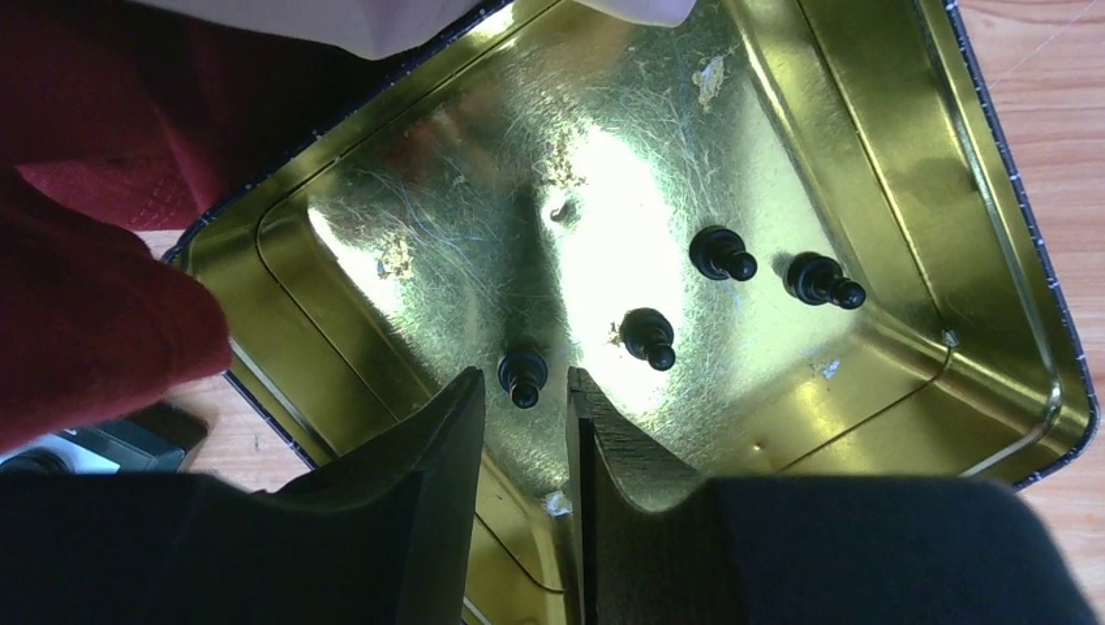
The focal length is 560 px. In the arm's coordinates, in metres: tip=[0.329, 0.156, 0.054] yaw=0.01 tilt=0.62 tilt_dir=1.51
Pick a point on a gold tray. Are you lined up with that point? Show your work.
Gold tray: pixel (481, 220)
Where the gripper would land if lowered straight down: (524, 349)
Offset right in the image: about -0.013 m
Offset up in the image: about 0.039 m
Image right, in the arm's axes = (cos(yaw), sin(yaw)) = (cos(0.01), sin(0.01)) = (1.000, 0.010)
Image up, in the arm's axes = (-sin(yaw), cos(yaw)) = (-0.010, 1.000)
Move = offset right * image right + offset up * image up = -0.013 * (1.000, 0.010) + 0.039 * (-0.010, 1.000) = (-0.013, 0.039) m
New position = tip + move = (0.329, 0.156) + (-0.013, 0.039) = (0.316, 0.195) m
Distance to move = sqrt((-0.013)^2 + 0.039^2) = 0.041 m
Lined up (within 0.02 m)? 0.041 >= 0.02, so no
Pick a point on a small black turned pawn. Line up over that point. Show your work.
Small black turned pawn: pixel (723, 261)
Where the gripper would land if lowered straight down: (524, 349)
Offset right in the image: about 0.057 m
Offset up in the image: about 0.029 m
Image right, in the arm's axes = (cos(yaw), sin(yaw)) = (cos(0.01), sin(0.01)) = (1.000, 0.010)
Image up, in the arm's axes = (-sin(yaw), cos(yaw)) = (-0.010, 1.000)
Move = offset right * image right + offset up * image up = 0.057 * (1.000, 0.010) + 0.029 * (-0.010, 1.000) = (0.057, 0.030) m
New position = tip + move = (0.329, 0.156) + (0.057, 0.030) = (0.386, 0.186) m
Distance to move = sqrt(0.057^2 + 0.030^2) = 0.064 m
Lined up before moving (within 0.02 m)? 0.064 >= 0.02, so no
